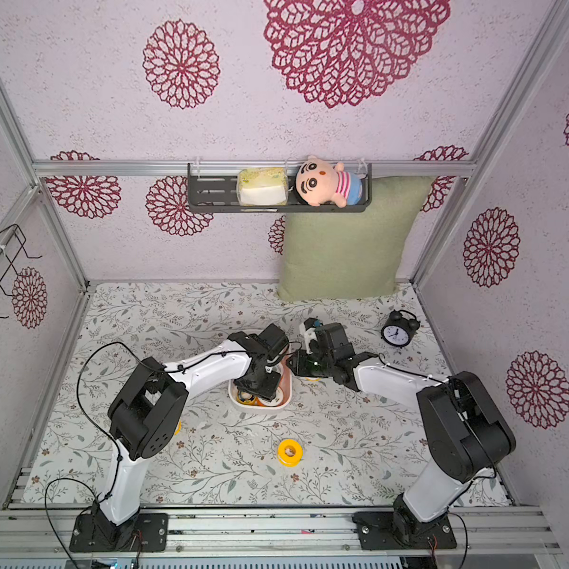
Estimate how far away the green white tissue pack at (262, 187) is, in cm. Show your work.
Opposite edges: (237, 187), (288, 187)
Physical size: about 13.1 cm
Apparent size = 288 - 237 = 51 px
Focal length: about 350 px
Depth = focal length * physical size / apparent size = 350 * 13.1 / 51 = 89.9 cm
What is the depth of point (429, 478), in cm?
58.1
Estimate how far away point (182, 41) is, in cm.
75.3
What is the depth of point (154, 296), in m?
1.21
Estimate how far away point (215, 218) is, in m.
1.10
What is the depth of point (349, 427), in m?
0.91
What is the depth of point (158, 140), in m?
0.92
